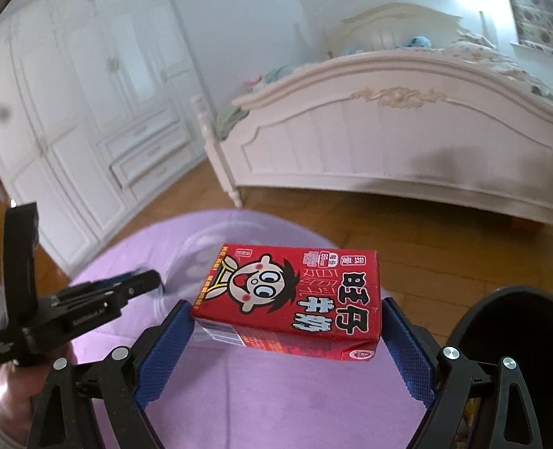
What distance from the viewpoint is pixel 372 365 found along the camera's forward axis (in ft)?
0.428

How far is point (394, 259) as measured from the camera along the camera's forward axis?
2.793 feet

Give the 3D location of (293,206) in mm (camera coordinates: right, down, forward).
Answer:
(95, -101, 1325)

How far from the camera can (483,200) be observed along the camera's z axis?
2.238 ft

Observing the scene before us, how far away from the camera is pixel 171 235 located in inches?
12.88

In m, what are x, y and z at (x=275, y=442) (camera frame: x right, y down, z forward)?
(-0.001, 0.138, 0.107)

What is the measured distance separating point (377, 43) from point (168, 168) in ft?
8.514

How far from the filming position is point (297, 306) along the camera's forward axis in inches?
4.06

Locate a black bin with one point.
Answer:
[523,370]

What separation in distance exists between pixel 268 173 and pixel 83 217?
63.52 inches

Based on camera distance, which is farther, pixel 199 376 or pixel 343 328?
pixel 199 376

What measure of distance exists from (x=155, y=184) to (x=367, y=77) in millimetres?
2051

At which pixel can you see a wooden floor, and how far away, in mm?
[418, 229], 922 mm

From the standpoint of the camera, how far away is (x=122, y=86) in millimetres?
1590

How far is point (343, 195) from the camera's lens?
4.171ft

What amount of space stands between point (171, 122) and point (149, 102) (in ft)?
1.084

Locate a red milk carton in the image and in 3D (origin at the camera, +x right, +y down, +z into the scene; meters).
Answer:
[293, 300], at (0.008, 0.034, 0.106)

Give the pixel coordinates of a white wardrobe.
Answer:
[87,117]

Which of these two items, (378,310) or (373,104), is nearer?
(378,310)

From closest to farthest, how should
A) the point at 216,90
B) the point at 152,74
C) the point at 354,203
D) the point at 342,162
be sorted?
the point at 342,162
the point at 354,203
the point at 152,74
the point at 216,90

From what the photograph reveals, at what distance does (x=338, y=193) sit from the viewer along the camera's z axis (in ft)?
4.262
